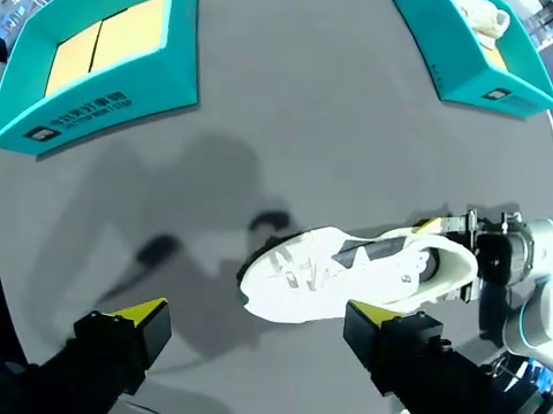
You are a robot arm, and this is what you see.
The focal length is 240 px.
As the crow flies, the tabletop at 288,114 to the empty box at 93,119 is 28.5 centimetres.
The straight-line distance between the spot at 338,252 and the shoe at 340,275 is 2.9 centimetres.
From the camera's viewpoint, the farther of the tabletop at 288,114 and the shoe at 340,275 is the tabletop.
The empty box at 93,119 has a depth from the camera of 26.3 centimetres.
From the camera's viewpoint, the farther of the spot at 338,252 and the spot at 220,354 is the spot at 220,354.
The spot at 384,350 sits 6.0 centimetres from the camera.
